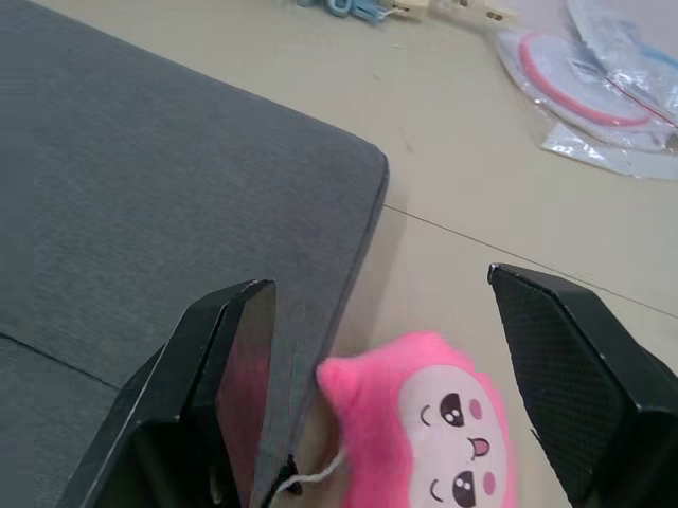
<question>What's the depth to the pink plush at pixel (424, 424)? Measure in mm. Digits only.</question>
<answer>166</answer>
<question>Does the spot at pixel (20, 468) lie farther from the camera than the spot at pixel (286, 30)? True or false?</question>
<answer>False</answer>
<question>What's the distance from my viewpoint to the spot at pixel (396, 314)? Measure in mm. Digits only.</question>
<answer>266</answer>
<question>Which is closer: the spot at pixel (158, 227), the spot at pixel (611, 148)?</question>
<answer>spot at pixel (158, 227)</answer>
<question>Find the distance between the spot at pixel (292, 155) and the camera. Measure in mm. Digits only.</question>
<answer>272</answer>
<question>From the camera, how far is the spot at pixel (469, 18)? Measure in mm. Digits only.</question>
<answer>506</answer>
<question>Find the distance between the pink plush at pixel (424, 424) and the spot at pixel (20, 468). Measure in mm. Digits only.</question>
<answer>146</answer>
